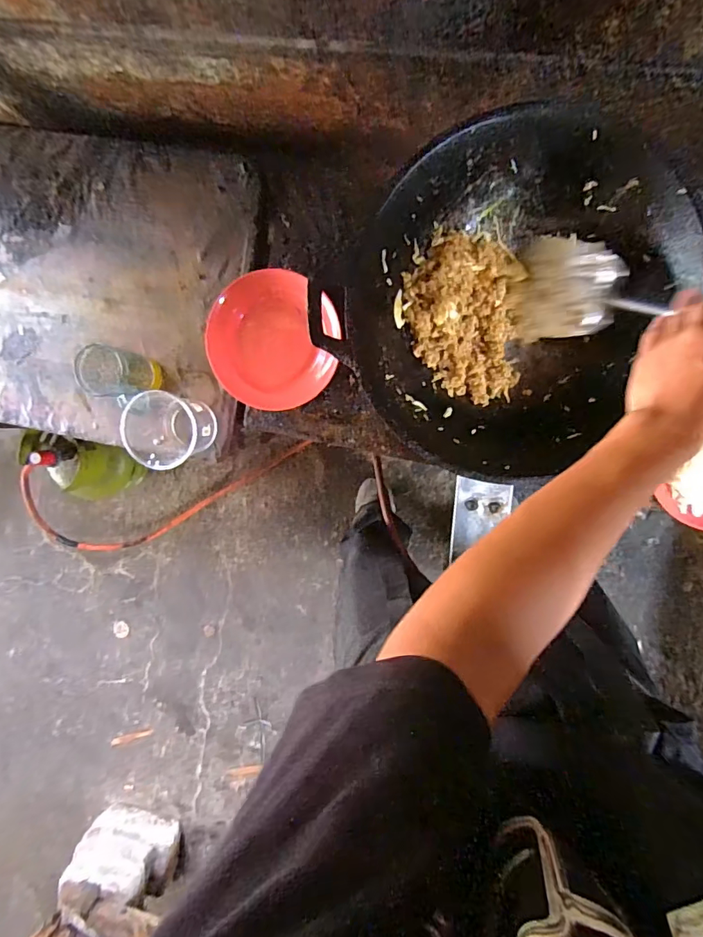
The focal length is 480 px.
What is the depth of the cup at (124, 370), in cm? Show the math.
Edges: (74, 369), (163, 373)
True size ≈ 14.0 cm
Size in pixels = sqrt((163 - 74)^2 + (373 - 369)^2) = 89 px
Distance = focal length * true size / size in pixels = 480 * 14.0 / 89 = 75.5 cm
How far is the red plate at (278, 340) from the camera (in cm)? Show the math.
Edges: (271, 268), (272, 412)
True size ≈ 22.6 cm
Size in pixels = sqrt((272 - 271)^2 + (412 - 268)^2) = 144 px
Distance = focal length * true size / size in pixels = 480 * 22.6 / 144 = 75.3 cm
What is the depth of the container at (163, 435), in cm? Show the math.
Edges: (119, 430), (218, 430)
True size ≈ 15.4 cm
Size in pixels = 218 - 119 = 99 px
Distance = focal length * true size / size in pixels = 480 * 15.4 / 99 = 74.7 cm
